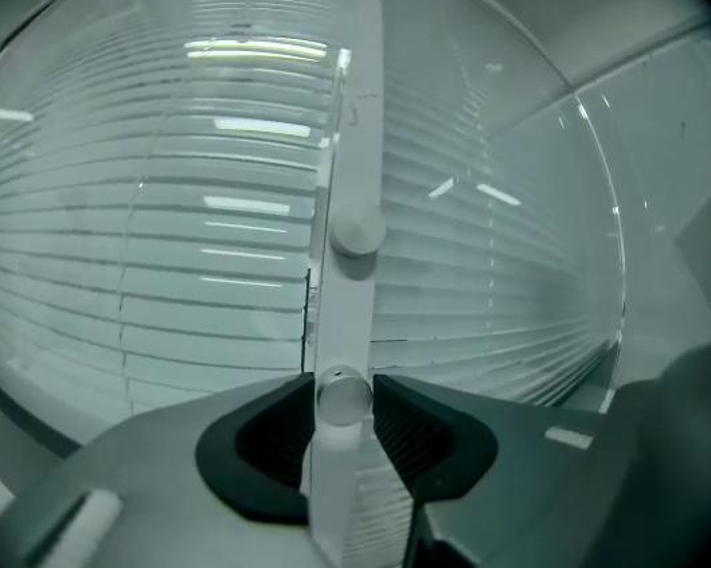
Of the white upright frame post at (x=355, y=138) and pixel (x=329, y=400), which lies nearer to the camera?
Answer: pixel (x=329, y=400)
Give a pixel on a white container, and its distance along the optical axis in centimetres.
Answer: not visible
